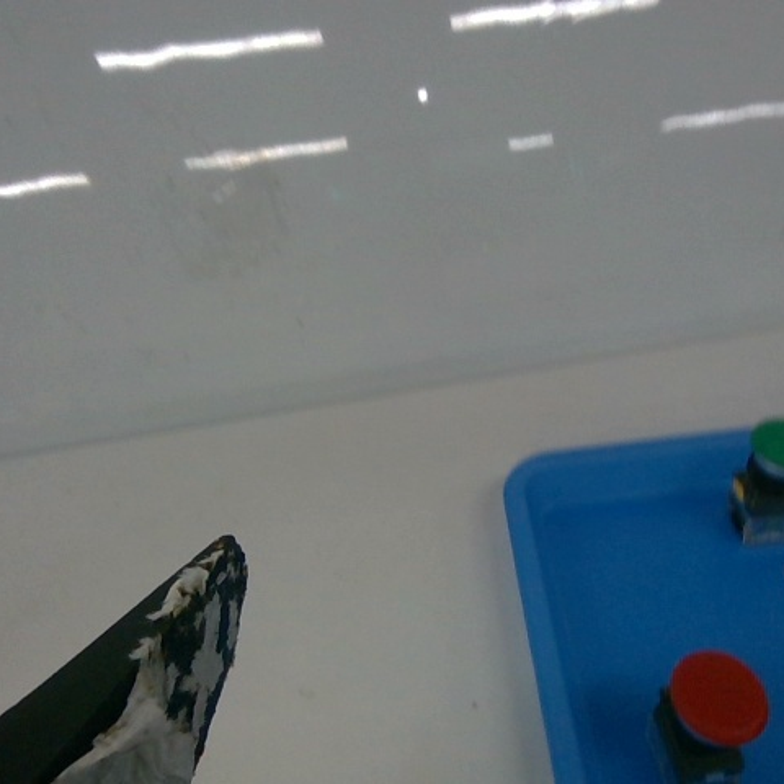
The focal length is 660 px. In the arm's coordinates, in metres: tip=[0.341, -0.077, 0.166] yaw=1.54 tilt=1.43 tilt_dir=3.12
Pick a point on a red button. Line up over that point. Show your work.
Red button: pixel (719, 699)
Going straight down, the gripper lands: below the image
Offset right in the image: about 0.080 m
Offset up in the image: about 0.064 m
Image right, in the arm's axes = (cos(yaw), sin(yaw)) = (cos(1.54), sin(1.54)) = (0.031, 1.000)
Image up, in the arm's axes = (-sin(yaw), cos(yaw)) = (-1.000, 0.031)
Move = offset right * image right + offset up * image up = 0.080 * (0.031, 1.000) + 0.064 * (-1.000, 0.031) = (-0.062, 0.082) m
Target = tip + move = (0.341, -0.077) + (-0.062, 0.082) = (0.279, 0.005) m
Length of the move = sqrt((-0.062)^2 + 0.082^2) = 0.103 m
Lined up already (within 0.02 m)? 0.103 >= 0.02, so no
